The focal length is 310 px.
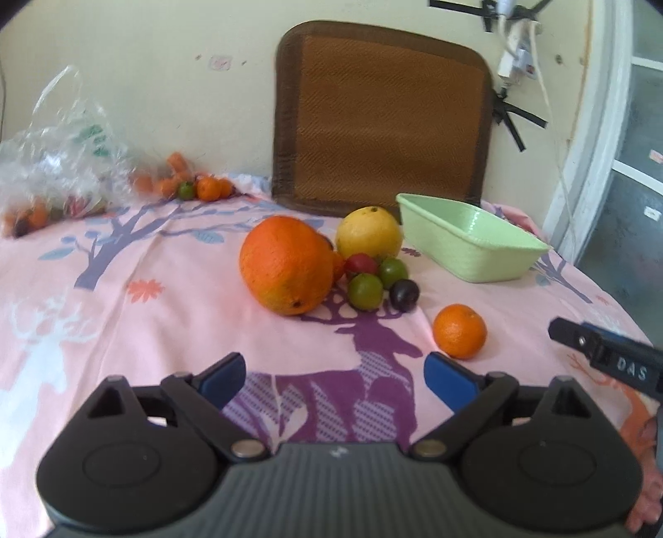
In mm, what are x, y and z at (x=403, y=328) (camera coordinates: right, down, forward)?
(49, 33, 228)

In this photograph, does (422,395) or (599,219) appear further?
(599,219)

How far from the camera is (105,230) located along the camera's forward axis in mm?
271

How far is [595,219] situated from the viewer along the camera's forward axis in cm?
50.0

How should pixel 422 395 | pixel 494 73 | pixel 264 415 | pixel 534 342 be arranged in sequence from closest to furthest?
pixel 264 415 < pixel 422 395 < pixel 534 342 < pixel 494 73

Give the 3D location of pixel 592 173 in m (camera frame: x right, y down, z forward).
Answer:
(0.583, -0.255, 0.496)

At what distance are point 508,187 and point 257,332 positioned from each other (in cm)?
61.4

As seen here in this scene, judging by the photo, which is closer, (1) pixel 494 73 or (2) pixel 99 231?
(2) pixel 99 231

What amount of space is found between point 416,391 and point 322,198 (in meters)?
0.385

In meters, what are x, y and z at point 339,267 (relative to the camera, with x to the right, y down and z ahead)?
(0.001, -0.013, 0.251)

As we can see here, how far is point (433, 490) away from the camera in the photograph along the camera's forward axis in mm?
46

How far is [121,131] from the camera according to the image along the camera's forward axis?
15.07 inches

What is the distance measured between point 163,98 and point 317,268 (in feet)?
1.432

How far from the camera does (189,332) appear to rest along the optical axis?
0.181 meters

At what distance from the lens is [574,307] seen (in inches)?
12.70

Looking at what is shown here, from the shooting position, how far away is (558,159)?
552 mm

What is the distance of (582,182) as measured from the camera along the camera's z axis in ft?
1.748

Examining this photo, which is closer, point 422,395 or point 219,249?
point 422,395

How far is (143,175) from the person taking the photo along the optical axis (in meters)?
0.392

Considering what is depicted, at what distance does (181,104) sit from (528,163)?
27.20 inches

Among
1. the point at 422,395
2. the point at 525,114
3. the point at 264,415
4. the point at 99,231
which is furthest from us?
the point at 525,114

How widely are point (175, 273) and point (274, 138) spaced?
1.035 feet

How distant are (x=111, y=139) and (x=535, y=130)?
776 mm
